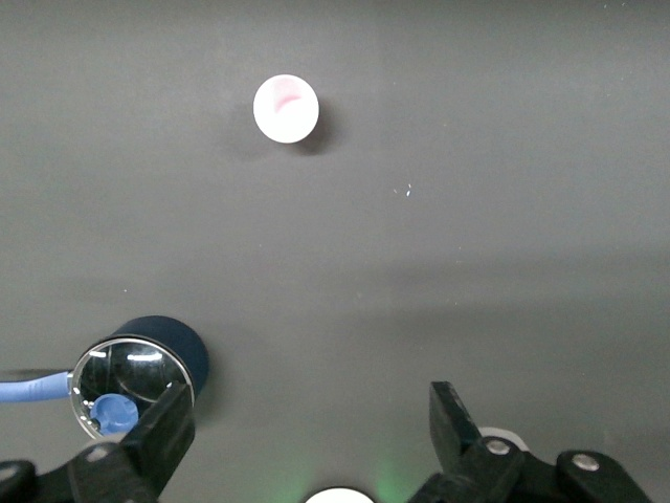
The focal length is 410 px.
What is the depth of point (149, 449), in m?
0.119
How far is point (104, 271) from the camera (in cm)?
60.8
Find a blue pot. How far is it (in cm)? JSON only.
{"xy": [156, 341], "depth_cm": 55.4}
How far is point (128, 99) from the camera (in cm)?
55.0
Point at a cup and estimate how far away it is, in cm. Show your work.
Position in the image: (286, 106)
Edge pixels: (285, 74), (285, 143)
Size in the image = 143 - 74 = 69 px
Actual size ≈ 8.2 cm
Depth = focal length × actual size / size in the image = 410 × 8.2 / 69 = 48.7 cm
